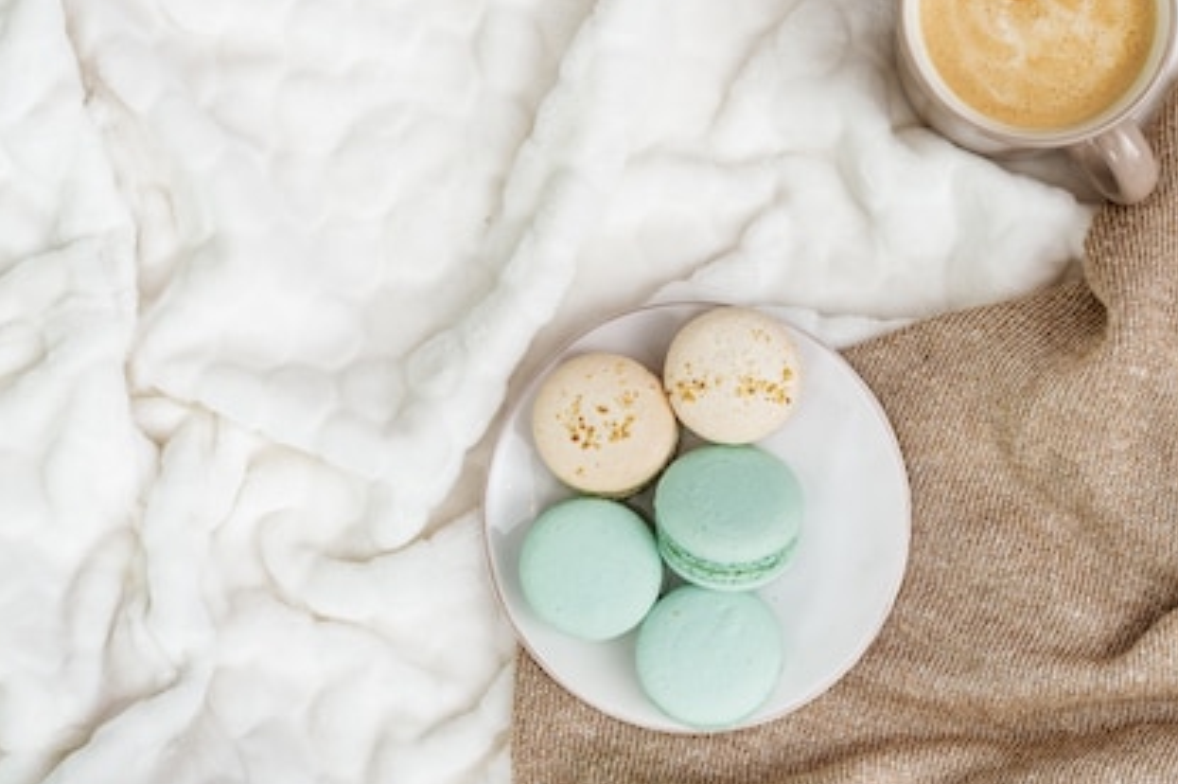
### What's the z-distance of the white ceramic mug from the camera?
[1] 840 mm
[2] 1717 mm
1

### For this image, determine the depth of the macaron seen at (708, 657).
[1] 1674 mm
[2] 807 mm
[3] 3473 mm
2

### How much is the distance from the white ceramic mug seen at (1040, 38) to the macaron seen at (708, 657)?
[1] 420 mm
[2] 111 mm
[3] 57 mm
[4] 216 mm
4

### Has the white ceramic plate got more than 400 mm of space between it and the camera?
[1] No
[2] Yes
2

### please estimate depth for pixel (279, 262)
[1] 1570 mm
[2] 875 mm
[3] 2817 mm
2

